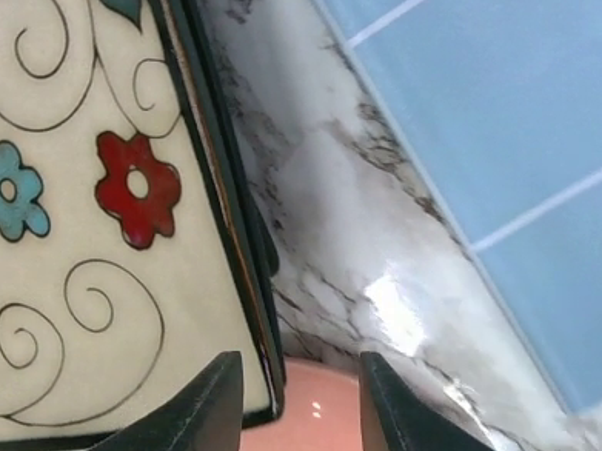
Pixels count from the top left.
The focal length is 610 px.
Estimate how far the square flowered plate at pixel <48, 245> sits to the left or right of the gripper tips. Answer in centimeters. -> 9.0cm to the left
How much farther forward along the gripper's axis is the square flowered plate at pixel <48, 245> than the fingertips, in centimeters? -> 6.6cm
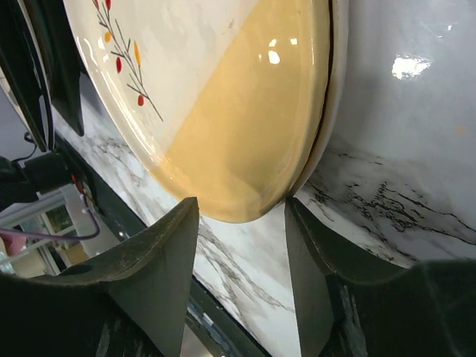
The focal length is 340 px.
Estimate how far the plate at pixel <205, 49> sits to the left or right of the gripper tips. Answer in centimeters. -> 1.6cm to the left
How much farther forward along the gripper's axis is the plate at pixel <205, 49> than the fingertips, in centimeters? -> 5.8cm
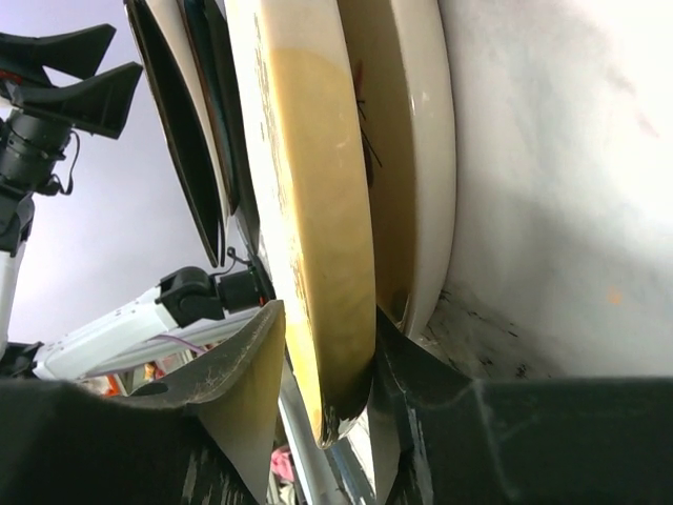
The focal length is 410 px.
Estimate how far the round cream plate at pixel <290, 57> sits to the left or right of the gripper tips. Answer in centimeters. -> 0.3cm to the left
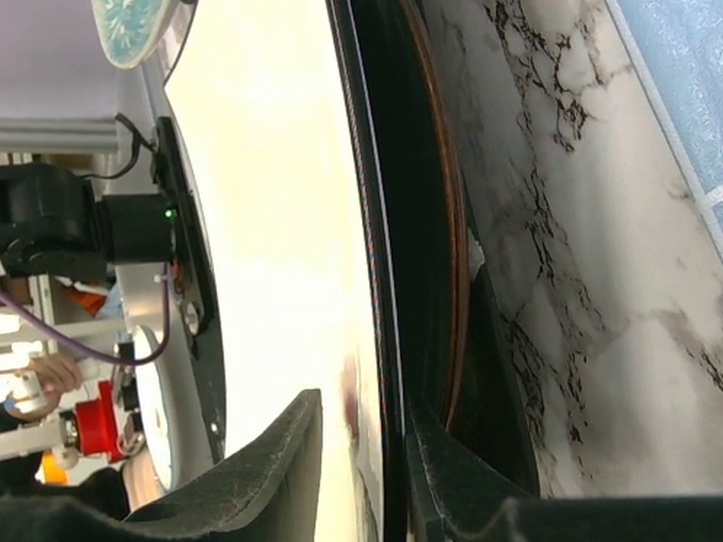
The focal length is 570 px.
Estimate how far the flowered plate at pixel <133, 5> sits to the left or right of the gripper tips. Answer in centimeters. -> 15.8cm to the left
